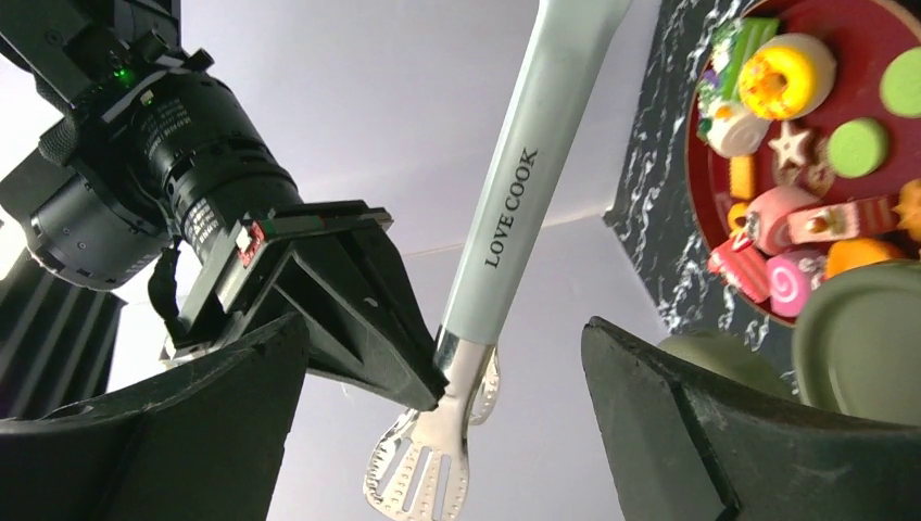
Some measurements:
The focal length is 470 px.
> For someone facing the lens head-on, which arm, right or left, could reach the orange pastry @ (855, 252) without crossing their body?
left
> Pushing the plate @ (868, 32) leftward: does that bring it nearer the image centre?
yes
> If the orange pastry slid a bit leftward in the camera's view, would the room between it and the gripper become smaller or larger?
smaller
